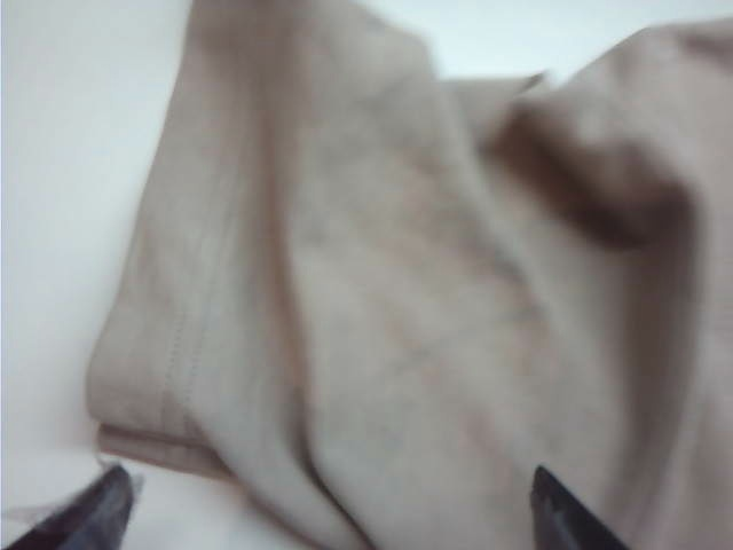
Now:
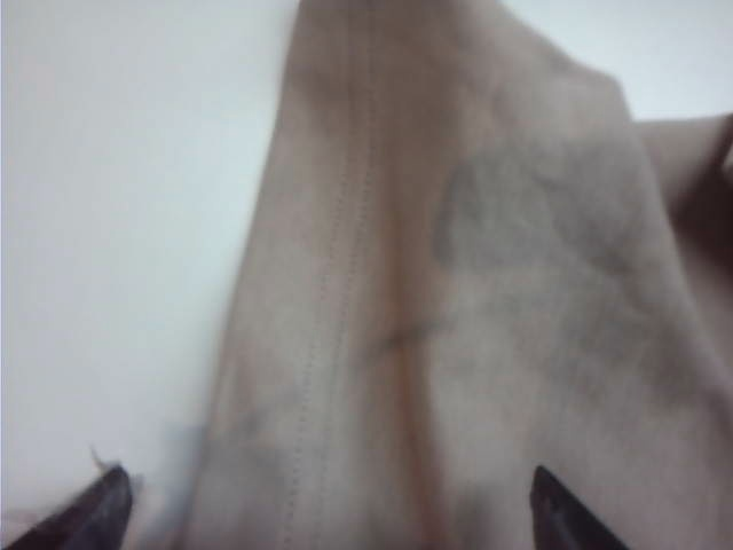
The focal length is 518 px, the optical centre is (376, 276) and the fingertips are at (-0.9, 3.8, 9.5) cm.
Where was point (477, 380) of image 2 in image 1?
[327, 248]
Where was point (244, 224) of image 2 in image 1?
[153, 141]
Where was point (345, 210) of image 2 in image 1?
[232, 132]
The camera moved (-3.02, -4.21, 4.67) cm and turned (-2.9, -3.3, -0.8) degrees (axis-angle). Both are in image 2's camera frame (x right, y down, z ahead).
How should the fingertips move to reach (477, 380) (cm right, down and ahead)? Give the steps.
In image 1: (327, 248)
Lens distortion: small
Corrected for the turn = (327, 248) rotated by (2.9, 3.3, 0.8) degrees = (357, 221)
Parallax in y = 221 - 380 = -159 px
Pixels from centre = 221 - 276 = -55 px
Depth = (focal length * move down - pixels from centre * move ahead) / parallax = (518 * (-4.21) - (-55) * 4.67) / (-159) = (-2180.78 - (-256.85)) / (-159) = -1923.93 / (-159) = 12.1 cm
Right of the camera = (x - centre x) * depth / focal length = (477 - 376) * 12.1 / 518 = 2.4 cm
Down from the camera = (y - centre y) * depth / focal length = (380 - 276) * 12.1 / 518 = 2.4 cm
Offset = (right, down, depth) - fingertips = (2.4, 2.4, 12.1) - (-0.9, 3.8, 9.5) = (3.3, -1.4, 2.6) cm
Would closing now pinch that exact spot? no
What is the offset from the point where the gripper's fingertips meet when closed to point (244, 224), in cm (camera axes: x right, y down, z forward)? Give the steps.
In image 1: (153, 141)
Lens distortion: small
Corrected for the turn = (153, 141) rotated by (2.9, 3.3, 0.8) degrees = (187, 113)
Parallax in y = 113 - 224 = -111 px
Pixels from centre = 113 - 276 = -163 px
Depth = (focal length * move down - pixels from centre * move ahead) / parallax = (518 * (-4.21) - (-163) * 4.67) / (-111) = (-2180.78 - (-761.21)) / (-111) = -1419.57 / (-111) = 12.8 cm
Right of the camera = (x - centre x) * depth / focal length = (244 - 376) * 12.8 / 518 = -3.3 cm
Down from the camera = (y - centre y) * depth / focal length = (224 - 276) * 12.8 / 518 = -1.3 cm
Offset = (right, down, depth) - fingertips = (-3.3, -1.3, 12.8) - (-0.9, 3.8, 9.5) = (-2.4, -5.1, 3.3) cm
Would closing now pinch that exact spot? no
